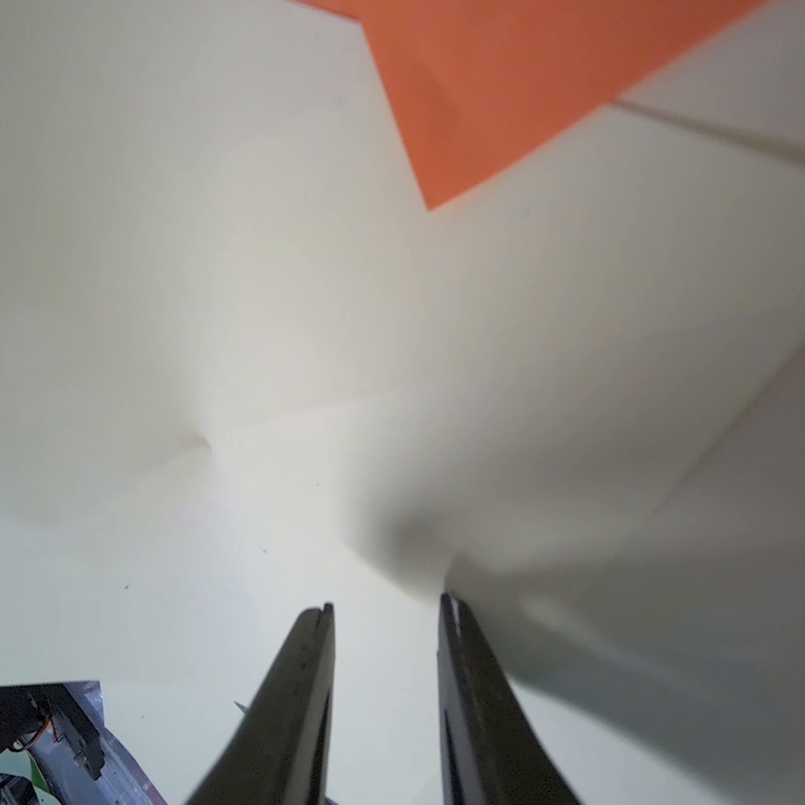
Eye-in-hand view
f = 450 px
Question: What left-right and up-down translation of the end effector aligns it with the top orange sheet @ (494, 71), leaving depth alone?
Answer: Correction is 1.5 centimetres right and 9.7 centimetres up.

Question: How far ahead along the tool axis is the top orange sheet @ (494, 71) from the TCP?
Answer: Approx. 1.0 centimetres.

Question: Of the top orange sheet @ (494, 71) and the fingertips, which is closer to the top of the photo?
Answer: The top orange sheet @ (494, 71) is nearer the top of the photo than the fingertips.

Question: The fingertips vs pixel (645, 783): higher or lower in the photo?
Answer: In the photo, the fingertips appear higher than pixel (645, 783).

